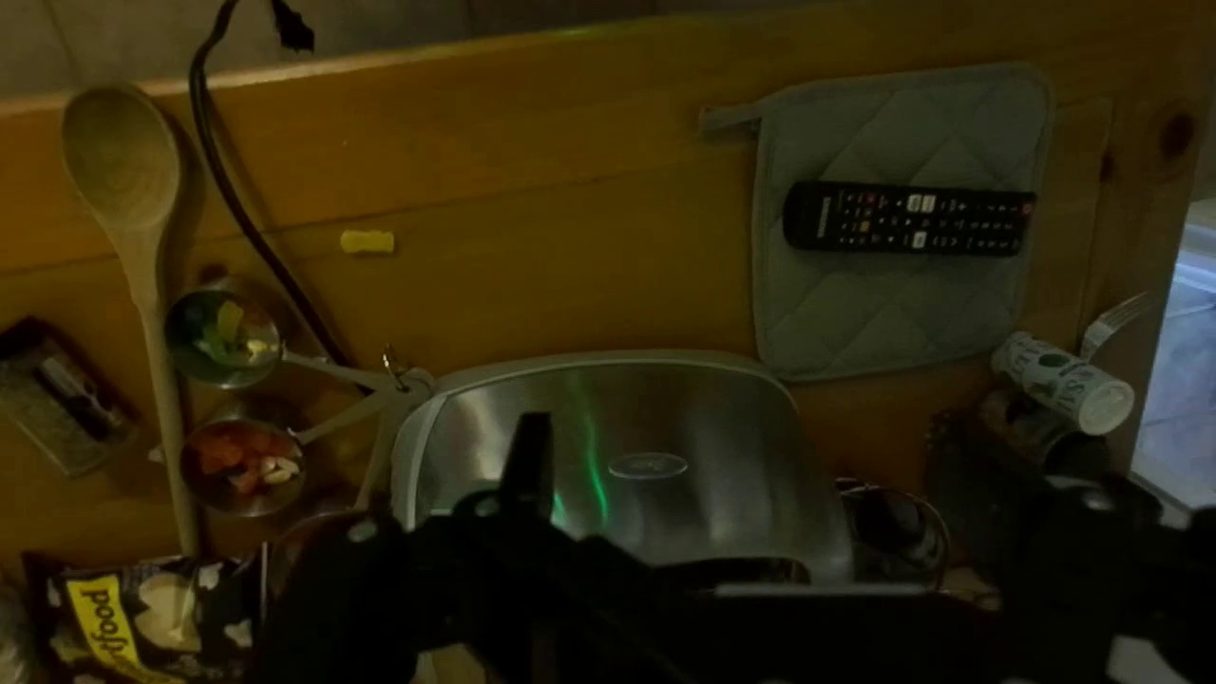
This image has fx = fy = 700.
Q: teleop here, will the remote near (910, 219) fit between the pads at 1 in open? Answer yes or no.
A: No
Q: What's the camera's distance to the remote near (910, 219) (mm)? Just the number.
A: 455
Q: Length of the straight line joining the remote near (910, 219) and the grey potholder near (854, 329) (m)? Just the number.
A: 0.089
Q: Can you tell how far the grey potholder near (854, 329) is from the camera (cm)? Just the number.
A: 50.6
